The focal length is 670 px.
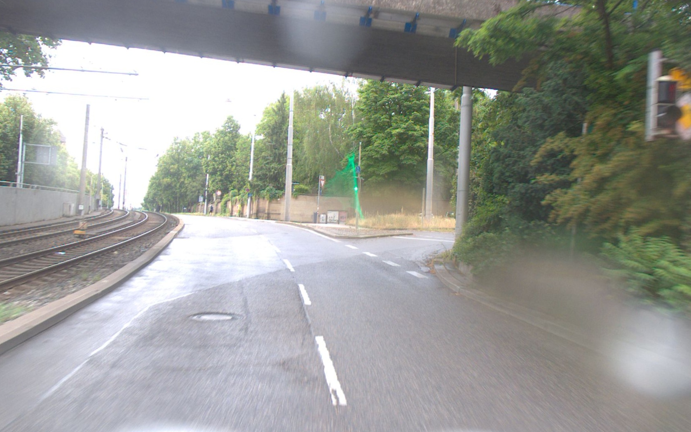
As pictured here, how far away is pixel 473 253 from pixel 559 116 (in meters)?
5.57

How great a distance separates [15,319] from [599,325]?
297 inches

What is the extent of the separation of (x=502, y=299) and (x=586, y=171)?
3.16 meters

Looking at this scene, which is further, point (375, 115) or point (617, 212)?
point (375, 115)

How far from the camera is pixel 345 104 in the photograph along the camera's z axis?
230ft

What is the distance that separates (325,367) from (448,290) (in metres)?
7.31

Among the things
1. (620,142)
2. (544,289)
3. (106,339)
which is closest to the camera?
(106,339)

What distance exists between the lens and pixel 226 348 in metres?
7.70

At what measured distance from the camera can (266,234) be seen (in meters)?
30.2

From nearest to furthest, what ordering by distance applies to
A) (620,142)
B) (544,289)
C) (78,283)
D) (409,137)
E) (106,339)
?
(106,339)
(620,142)
(544,289)
(78,283)
(409,137)

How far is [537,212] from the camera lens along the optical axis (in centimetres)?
1361

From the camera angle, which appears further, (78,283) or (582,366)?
(78,283)

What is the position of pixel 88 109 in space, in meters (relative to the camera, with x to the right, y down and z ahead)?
(-18.90, -7.46, 48.51)

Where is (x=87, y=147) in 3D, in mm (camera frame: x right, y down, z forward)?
(-18916, -4775, 48325)

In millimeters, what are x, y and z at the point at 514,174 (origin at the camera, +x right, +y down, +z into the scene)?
(3395, -785, 13479)

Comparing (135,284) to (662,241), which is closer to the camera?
(662,241)

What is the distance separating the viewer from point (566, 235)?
1249 cm

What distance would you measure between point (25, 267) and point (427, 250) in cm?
1390

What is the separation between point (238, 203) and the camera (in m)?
79.0

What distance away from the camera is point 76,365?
6643 millimetres

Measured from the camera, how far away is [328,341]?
324 inches

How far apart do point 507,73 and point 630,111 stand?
7482 millimetres

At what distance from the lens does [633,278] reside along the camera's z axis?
8.15 m
